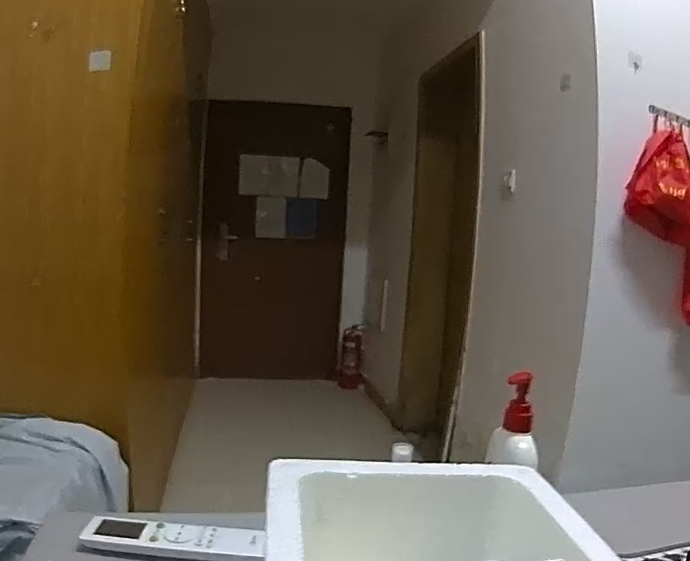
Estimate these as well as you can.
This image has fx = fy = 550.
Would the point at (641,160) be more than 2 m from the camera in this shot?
no
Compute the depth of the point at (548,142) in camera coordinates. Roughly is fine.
around 1.7 m
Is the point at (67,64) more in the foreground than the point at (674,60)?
yes
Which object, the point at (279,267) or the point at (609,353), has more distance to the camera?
the point at (279,267)
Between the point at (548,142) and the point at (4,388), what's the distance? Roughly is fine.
around 1.8 m
